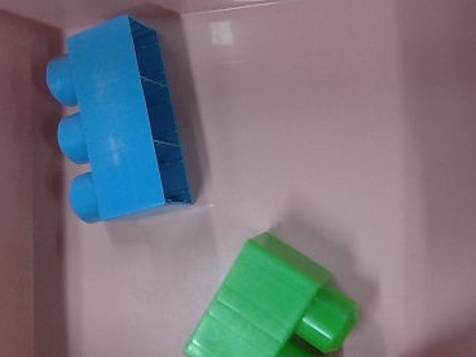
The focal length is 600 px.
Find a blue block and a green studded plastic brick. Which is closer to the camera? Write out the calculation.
Blue block: pixel (123, 129), depth ~ 29.0 cm
Green studded plastic brick: pixel (276, 304), depth ~ 26.3 cm
Depths: 26.3 < 29.0
Answer: green studded plastic brick
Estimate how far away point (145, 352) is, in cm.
32.6
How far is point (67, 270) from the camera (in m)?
0.342
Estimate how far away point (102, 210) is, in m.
0.295
